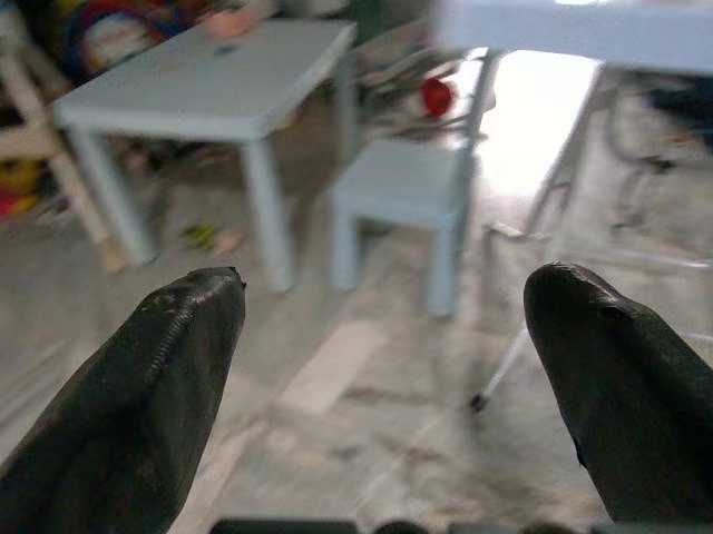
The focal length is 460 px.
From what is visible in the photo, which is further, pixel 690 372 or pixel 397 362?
pixel 397 362

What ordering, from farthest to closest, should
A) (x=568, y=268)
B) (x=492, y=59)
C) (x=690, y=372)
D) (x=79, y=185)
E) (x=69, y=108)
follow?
(x=79, y=185) > (x=69, y=108) > (x=492, y=59) > (x=568, y=268) > (x=690, y=372)

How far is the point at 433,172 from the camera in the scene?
3.373 ft

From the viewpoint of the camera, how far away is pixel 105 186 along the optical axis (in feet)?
3.500

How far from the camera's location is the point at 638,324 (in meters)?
0.071

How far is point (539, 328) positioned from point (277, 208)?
37.46 inches

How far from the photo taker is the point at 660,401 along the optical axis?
62mm

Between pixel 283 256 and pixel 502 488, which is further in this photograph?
pixel 283 256

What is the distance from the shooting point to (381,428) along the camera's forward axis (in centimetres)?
88.4

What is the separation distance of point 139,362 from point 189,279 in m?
0.024

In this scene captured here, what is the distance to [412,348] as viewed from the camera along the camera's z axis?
101.6 cm

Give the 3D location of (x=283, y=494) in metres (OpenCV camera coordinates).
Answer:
(-0.139, 0.406, 0.805)

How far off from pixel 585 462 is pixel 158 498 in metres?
0.073

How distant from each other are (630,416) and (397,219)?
0.885 meters

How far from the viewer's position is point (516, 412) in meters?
0.906

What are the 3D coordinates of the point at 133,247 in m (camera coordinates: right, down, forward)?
(-0.605, -0.054, 1.191)

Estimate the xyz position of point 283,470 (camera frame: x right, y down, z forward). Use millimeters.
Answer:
(-145, 376, 836)

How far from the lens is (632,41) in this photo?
0.331 m

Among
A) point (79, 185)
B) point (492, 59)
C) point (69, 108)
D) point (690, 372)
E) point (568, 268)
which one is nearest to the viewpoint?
point (690, 372)

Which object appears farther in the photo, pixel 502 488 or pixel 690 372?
pixel 502 488

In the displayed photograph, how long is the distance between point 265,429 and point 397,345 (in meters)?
0.333

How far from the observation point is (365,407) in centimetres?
91.6
